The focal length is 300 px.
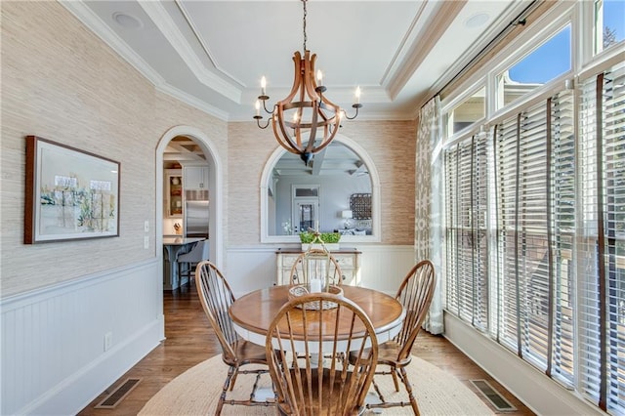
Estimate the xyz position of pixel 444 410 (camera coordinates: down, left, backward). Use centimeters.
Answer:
(143, -93, -211)

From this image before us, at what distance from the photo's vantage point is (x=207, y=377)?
2535 mm

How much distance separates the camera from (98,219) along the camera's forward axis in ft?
7.82

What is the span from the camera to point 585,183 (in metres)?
1.72

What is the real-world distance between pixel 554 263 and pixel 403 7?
2125 mm

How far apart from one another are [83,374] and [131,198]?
4.82 ft

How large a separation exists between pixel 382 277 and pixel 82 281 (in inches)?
139

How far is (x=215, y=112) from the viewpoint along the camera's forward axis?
4.18 meters

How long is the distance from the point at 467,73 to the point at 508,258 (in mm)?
1837

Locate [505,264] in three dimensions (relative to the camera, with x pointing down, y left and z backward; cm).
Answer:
(46, -158, -245)

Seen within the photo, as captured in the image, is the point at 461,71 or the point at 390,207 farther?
the point at 390,207

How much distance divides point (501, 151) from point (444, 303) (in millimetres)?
1850

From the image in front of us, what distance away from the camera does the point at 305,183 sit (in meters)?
10.2

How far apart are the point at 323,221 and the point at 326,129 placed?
25.6 ft

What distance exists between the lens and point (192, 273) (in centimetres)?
643

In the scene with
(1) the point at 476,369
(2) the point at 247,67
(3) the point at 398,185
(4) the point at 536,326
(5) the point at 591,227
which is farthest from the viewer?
(3) the point at 398,185

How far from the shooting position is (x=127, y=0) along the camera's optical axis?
206 cm

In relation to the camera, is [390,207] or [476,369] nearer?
[476,369]

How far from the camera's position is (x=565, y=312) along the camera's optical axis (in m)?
1.84

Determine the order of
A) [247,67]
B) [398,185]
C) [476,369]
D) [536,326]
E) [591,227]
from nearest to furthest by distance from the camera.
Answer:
[591,227]
[536,326]
[476,369]
[247,67]
[398,185]

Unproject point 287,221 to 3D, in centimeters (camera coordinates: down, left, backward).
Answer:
(44, 84, -1011)

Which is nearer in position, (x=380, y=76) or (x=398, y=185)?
(x=380, y=76)

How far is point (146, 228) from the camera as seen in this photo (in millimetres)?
3105
